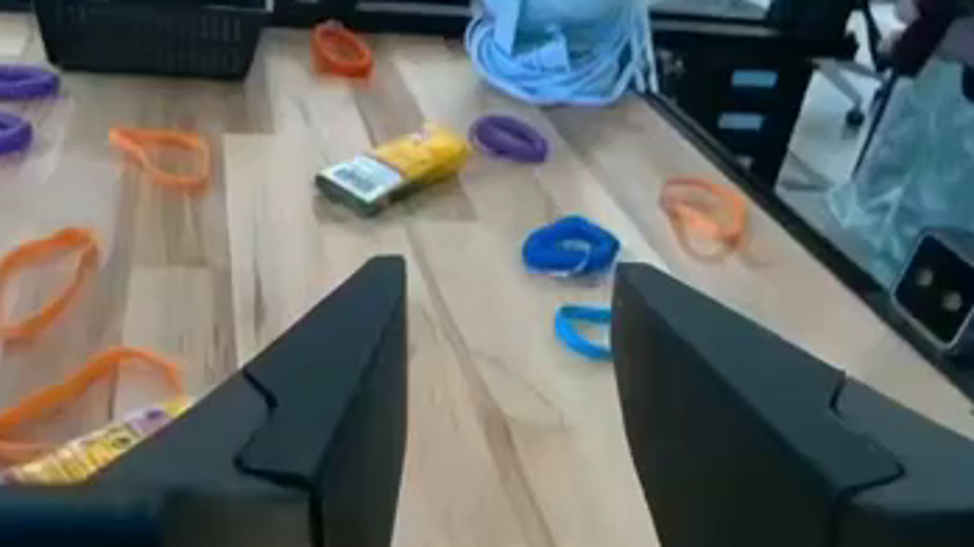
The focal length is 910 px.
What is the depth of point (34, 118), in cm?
52.4
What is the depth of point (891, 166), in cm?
240.2
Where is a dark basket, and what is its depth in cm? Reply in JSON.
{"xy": [171, 20], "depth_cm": 58.4}
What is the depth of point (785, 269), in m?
0.484
